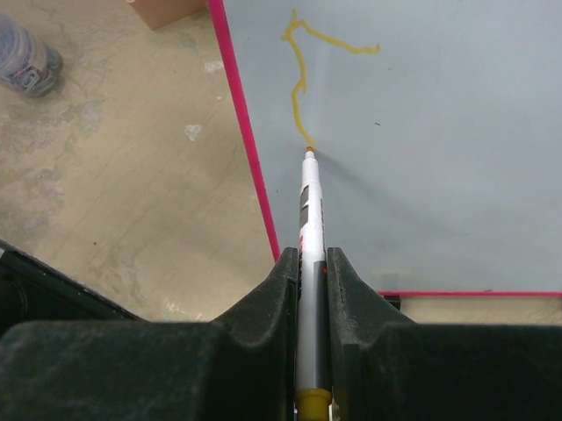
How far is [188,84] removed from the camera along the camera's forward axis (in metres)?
0.392

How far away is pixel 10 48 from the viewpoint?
368 mm

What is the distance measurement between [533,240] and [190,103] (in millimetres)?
323

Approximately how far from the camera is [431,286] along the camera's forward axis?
0.961 feet

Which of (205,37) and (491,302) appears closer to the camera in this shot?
(491,302)

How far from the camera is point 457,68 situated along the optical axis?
0.519ft

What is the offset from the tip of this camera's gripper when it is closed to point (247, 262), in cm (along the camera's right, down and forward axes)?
(-4.4, 3.1, 21.0)

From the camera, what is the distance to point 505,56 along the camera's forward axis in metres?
0.151

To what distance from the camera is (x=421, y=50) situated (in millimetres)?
155

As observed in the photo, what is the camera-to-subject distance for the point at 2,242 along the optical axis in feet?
1.327

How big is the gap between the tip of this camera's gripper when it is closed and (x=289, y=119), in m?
0.076

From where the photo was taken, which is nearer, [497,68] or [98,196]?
[497,68]

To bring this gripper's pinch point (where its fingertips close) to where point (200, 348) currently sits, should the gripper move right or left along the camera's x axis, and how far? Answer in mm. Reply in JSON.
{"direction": "left", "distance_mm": 21}

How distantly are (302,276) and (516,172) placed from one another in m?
0.147

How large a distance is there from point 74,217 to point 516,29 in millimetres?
395

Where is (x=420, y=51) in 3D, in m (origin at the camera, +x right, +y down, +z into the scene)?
(0.058, -0.067, 0.156)

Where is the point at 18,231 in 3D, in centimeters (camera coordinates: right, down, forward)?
(-25.9, 2.2, 40.1)

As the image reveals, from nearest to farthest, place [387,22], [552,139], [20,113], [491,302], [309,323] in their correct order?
1. [309,323]
2. [387,22]
3. [552,139]
4. [491,302]
5. [20,113]

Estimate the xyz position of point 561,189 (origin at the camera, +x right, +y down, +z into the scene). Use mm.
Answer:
(160, -12, 202)

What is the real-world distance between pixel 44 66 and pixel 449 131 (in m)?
0.391

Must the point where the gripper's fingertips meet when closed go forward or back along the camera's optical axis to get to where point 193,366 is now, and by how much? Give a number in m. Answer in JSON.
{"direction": "back", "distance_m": 0.114}

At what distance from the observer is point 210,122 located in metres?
0.382

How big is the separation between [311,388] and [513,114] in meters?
0.158

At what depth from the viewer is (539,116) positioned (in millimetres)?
169

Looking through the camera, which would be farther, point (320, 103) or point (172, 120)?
point (172, 120)

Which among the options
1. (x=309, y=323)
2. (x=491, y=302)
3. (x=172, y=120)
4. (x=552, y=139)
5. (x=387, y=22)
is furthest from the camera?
(x=172, y=120)

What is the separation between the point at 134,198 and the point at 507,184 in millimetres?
324
